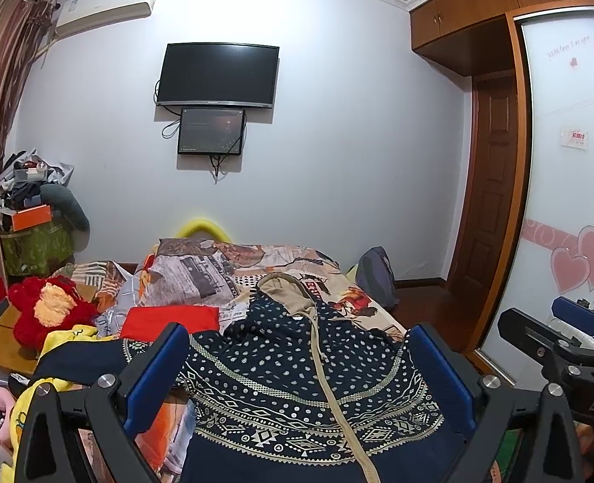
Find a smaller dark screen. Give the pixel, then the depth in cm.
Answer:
[211, 131], 141.6 cm

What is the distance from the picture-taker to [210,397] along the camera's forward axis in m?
0.373

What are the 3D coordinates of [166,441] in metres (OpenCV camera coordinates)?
(-0.203, 0.306, 0.284)

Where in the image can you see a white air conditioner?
(104, 8)

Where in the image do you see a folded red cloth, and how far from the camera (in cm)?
[149, 320], 53.7 cm

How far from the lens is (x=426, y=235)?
2.090m

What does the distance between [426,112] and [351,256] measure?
133.9 centimetres

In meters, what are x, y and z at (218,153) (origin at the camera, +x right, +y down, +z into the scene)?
(-0.469, -0.524, 1.471)

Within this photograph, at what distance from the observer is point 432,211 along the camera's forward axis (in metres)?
2.035

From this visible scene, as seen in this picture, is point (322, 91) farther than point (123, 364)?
Yes

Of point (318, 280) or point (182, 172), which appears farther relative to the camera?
point (182, 172)

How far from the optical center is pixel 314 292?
832 mm

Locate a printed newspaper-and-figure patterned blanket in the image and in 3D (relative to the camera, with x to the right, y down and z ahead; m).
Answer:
(341,291), at (0.152, 0.169, 0.883)

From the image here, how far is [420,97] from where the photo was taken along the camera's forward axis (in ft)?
5.662

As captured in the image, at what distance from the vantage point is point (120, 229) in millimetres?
1492

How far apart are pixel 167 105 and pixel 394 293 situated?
6.388ft

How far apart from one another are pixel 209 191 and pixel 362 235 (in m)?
1.125

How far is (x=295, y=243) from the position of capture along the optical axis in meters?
1.820

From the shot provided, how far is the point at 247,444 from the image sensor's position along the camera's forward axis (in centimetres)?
26.0

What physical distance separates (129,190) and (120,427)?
5.849 ft

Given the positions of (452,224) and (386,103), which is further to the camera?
(452,224)

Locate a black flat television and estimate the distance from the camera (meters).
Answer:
[218,74], 1.325 meters
